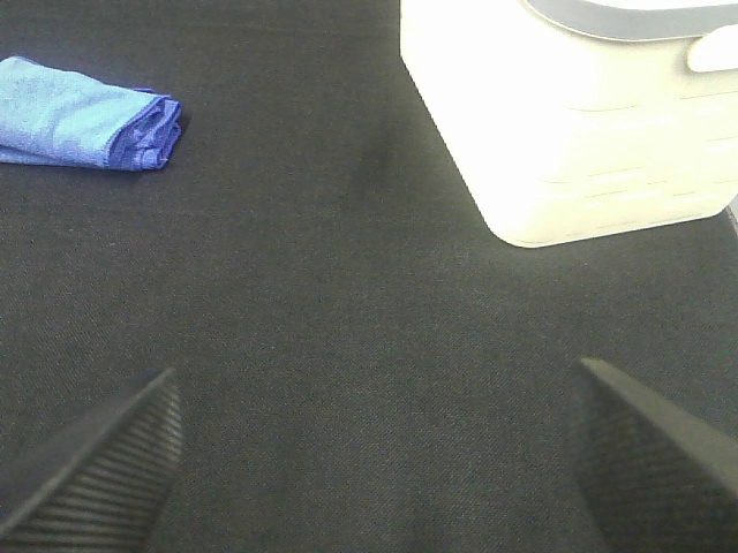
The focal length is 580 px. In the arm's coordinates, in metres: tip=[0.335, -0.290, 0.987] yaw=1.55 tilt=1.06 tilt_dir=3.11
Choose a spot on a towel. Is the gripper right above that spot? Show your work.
Towel: pixel (87, 115)
Where the gripper would land: below the image
Gap right in the image ≈ -0.219 m
Gap up in the image ≈ 0.341 m
Image right, in the arm's axes = (cos(yaw), sin(yaw)) = (cos(1.55), sin(1.55)) = (0.021, 1.000)
Image up, in the arm's axes = (-sin(yaw), cos(yaw)) = (-1.000, 0.021)
Move = gap right × image right + gap up × image up = -0.219 × (0.021, 1.000) + 0.341 × (-1.000, 0.021) = (-0.346, -0.212) m
New position = tip + move = (0.335, -0.290) + (-0.346, -0.212) = (-0.011, -0.502) m
Distance to move = √((-0.346)² + (-0.212)²) = 0.406 m
Lined up (within 0.02 m)? 0.406 ≥ 0.02, so no
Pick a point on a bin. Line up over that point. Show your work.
Bin: pixel (577, 128)
Where the gripper would land: below the image
Gap right in the image ≈ 0.131 m
Gap up in the image ≈ 0.229 m
Image right, in the arm's axes = (cos(yaw), sin(yaw)) = (cos(1.55), sin(1.55)) = (0.021, 1.000)
Image up, in the arm's axes = (-sin(yaw), cos(yaw)) = (-1.000, 0.021)
Move = gap right × image right + gap up × image up = 0.131 × (0.021, 1.000) + 0.229 × (-1.000, 0.021) = (-0.226, 0.136) m
New position = tip + move = (0.335, -0.290) + (-0.226, 0.136) = (0.109, -0.154) m
Distance to move = √((-0.226)² + 0.136²) = 0.264 m
Lined up already (within 0.02 m)? 0.264 ≥ 0.02, so no
